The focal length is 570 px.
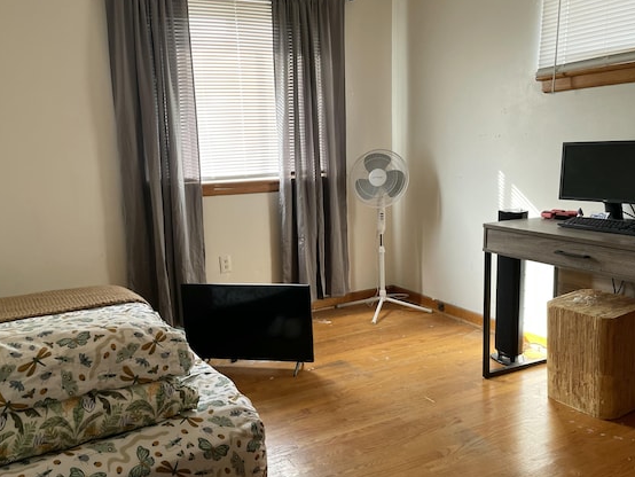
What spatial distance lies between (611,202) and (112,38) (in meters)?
2.71

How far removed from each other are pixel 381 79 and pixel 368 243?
3.95 feet

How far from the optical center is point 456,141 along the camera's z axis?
372 cm

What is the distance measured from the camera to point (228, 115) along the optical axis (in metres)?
3.65

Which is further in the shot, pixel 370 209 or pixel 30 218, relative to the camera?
pixel 370 209

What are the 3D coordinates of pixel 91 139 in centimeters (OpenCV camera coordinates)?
(-130, -57, 327)

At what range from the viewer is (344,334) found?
361cm

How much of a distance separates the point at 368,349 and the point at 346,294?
918 mm

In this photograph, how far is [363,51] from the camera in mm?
4046

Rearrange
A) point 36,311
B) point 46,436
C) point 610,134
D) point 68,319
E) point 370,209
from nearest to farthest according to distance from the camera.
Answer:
point 46,436 < point 68,319 < point 36,311 < point 610,134 < point 370,209

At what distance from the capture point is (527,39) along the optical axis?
3.15 m

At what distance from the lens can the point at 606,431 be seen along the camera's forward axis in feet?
7.63

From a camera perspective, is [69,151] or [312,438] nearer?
[312,438]

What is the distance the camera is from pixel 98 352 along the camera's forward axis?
1.49m

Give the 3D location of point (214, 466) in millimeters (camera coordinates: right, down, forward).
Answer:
(-273, 606, 1511)

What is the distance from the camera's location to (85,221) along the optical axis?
3313 millimetres

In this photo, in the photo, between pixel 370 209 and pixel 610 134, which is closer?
pixel 610 134

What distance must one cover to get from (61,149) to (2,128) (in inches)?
11.8

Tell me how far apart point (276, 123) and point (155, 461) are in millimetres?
2678

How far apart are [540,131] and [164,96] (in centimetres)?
214

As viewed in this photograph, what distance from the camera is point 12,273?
124 inches

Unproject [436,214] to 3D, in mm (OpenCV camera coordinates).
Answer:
(825, -163, 3960)

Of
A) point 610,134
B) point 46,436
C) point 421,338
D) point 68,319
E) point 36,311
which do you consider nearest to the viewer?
point 46,436
